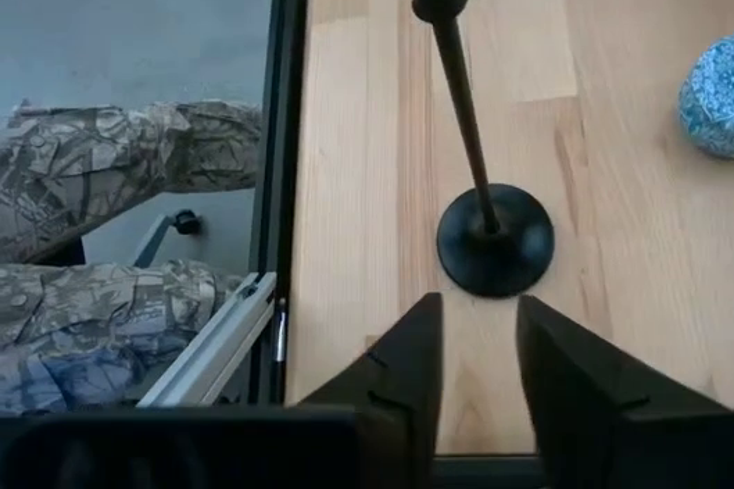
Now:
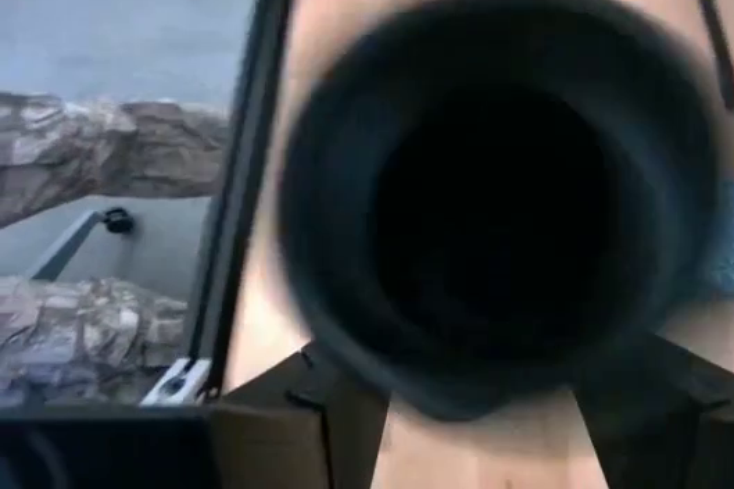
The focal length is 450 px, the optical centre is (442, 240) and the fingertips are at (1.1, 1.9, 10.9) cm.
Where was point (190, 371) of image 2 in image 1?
[261, 281]
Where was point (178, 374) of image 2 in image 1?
[251, 283]
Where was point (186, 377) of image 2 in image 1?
[258, 285]
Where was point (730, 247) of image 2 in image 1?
out of view
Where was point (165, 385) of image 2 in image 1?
[240, 293]
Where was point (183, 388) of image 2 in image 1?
[257, 291]
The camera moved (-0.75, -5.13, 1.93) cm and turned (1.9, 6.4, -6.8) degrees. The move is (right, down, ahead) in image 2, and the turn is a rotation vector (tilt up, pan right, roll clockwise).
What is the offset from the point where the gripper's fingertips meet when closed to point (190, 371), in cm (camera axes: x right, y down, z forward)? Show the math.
In image 1: (261, 281)
Lens distortion: small
Without the rotation = (261, 281) rotated by (-1.9, -6.4, 6.8) degrees = (194, 273)
Parallax in y = 273 - 371 = -98 px
Pixels from centre = 273 - 240 = 33 px
Depth = (focal length · move down - pixels from centre · move ahead) / parallax = (450 · (-5.13) - 33 · 1.93) / (-98) = (-2308.5 - 63.69) / (-98) = -2372.19 / (-98) = 24.2 cm
Right of the camera ≈ -13.7 cm
Down from the camera ≈ 7.1 cm
From the fingertips = (right, down, depth) - fingertips = (-13.7, 7.1, 24.2) - (1.1, 1.9, 10.9) = (-14.8, 5.2, 13.3) cm
Between the fingers? no
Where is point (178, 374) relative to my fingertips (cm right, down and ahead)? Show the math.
In image 1: (251, 283)
Lens distortion: small
Without the rotation = (251, 283) rotated by (-1.9, -6.4, 6.8) degrees = (183, 274)
Parallax in y = 274 - 374 = -100 px
Pixels from centre = 274 - 240 = 34 px
Depth = (focal length · move down - pixels from centre · move ahead) / parallax = (450 · (-5.13) - 34 · 1.93) / (-100) = (-2308.5 - 65.62) / (-100) = -2374.12 / (-100) = 23.7 cm
Right of the camera ≈ -14.0 cm
Down from the camera ≈ 7.2 cm
From the fingertips = (right, down, depth) - fingertips = (-14.0, 7.2, 23.7) - (1.1, 1.9, 10.9) = (-15.1, 5.3, 12.8) cm
Between the fingers? no
